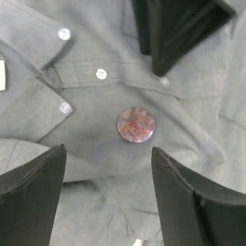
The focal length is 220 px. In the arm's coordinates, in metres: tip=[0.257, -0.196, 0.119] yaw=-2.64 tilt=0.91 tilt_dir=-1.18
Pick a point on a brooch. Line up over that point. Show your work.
Brooch: pixel (135, 124)
Where the gripper would land: (99, 142)
Offset right in the picture: about 0.040 m
Offset up in the picture: about 0.020 m
Picture right, in the arm's axes = (cos(yaw), sin(yaw)) = (cos(-2.64), sin(-2.64)) = (-0.877, -0.481)
Picture up, in the arm's axes = (-sin(yaw), cos(yaw)) = (0.481, -0.877)
Move = offset right * picture right + offset up * picture up = 0.040 * (-0.877, -0.481) + 0.020 * (0.481, -0.877) = (-0.025, -0.037) m
New position = tip + move = (0.257, -0.196) + (-0.025, -0.037) = (0.232, -0.233) m
Length of the move = sqrt((-0.025)^2 + (-0.037)^2) = 0.045 m
Lined up already (within 0.02 m)? 0.045 >= 0.02, so no
